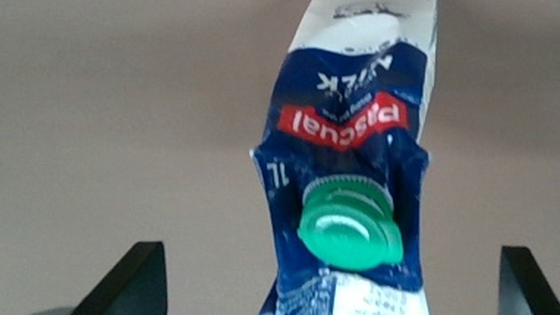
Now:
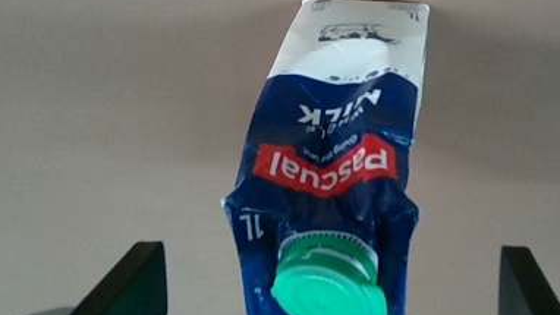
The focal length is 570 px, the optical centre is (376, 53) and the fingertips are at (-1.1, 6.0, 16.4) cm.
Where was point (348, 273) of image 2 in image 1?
[366, 212]
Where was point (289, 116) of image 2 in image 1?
[308, 83]
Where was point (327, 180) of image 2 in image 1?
[345, 136]
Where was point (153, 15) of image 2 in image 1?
[176, 7]
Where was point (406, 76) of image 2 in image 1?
[416, 45]
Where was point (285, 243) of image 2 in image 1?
[308, 189]
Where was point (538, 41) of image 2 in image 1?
[544, 20]
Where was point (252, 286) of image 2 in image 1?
[280, 229]
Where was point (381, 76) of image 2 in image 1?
[393, 46]
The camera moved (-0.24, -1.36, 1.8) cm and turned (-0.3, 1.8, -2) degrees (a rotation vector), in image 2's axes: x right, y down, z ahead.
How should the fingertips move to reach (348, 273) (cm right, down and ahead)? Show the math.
Match in image 1: (366, 212)
Lens distortion: small
Without the rotation = (366, 212) rotated by (0.3, -1.8, 2) degrees = (343, 208)
Disparity in y = 208 − 273 = -65 px
Pixels from centre = 208 − 53 = 155 px
Depth = (focal length × move down − pixels from centre × move ahead) / disparity = (570 × (-1.36) − 155 × 1.8) / (-65) = (-775.2 − 279) / (-65) = -1054.2 / (-65) = 16.2 cm
Right of the camera = (x − centre x) × depth / focal length = (348 − 376) × 16.2 / 570 = -0.8 cm
Down from the camera = (y − centre y) × depth / focal length = (273 − 53) × 16.2 / 570 = 6.3 cm
Offset = (right, down, depth) − fingertips = (-0.8, 6.3, 16.2) − (-1.1, 6.0, 16.4) = (0.3, 0.3, -0.2) cm
If I closed now, would that point be between the fingertips? yes
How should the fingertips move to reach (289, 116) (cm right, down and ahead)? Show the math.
Match in image 1: (308, 83)
Lens distortion: small
Without the rotation = (308, 83) rotated by (0.3, -1.8, 2) degrees = (289, 77)
Disparity in y = 77 − 116 = -39 px
Pixels from centre = 77 − 53 = 24 px
Depth = (focal length × move down − pixels from centre × move ahead) / disparity = (570 × (-1.36) − 24 × 1.8) / (-39) = (-775.2 − 43.2) / (-39) = -818.4 / (-39) = 21.0 cm
Right of the camera = (x − centre x) × depth / focal length = (289 − 376) × 21.0 / 570 = -3.2 cm
Down from the camera = (y − centre y) × depth / focal length = (116 − 53) × 21.0 / 570 = 2.3 cm
Offset = (right, down, depth) − fingertips = (-3.2, 2.3, 21.0) − (-1.1, 6.0, 16.4) = (-2.1, -3.7, 4.6) cm
If I closed now, would that point be between the fingertips? no
